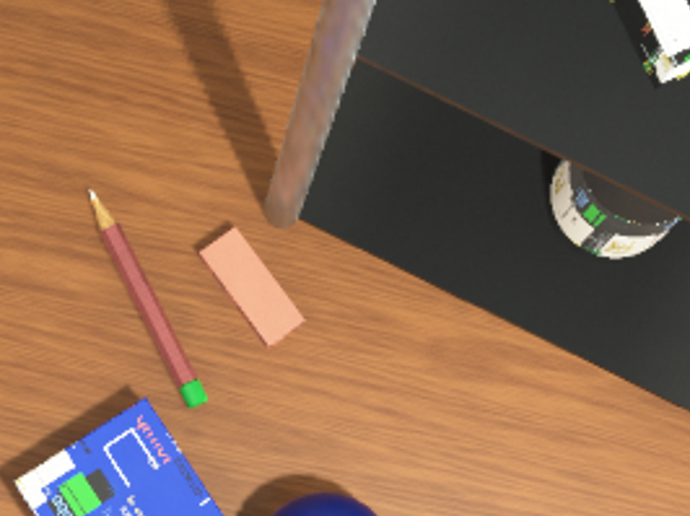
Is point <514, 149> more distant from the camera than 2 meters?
No.
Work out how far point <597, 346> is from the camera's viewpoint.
1.3 meters.
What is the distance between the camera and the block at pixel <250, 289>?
1.3 meters.
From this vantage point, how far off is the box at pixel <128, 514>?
1.3 meters.
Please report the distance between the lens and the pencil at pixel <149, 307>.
1.3 meters.
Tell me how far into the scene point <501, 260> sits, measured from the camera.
1.3 meters.
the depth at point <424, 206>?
1.3 meters.
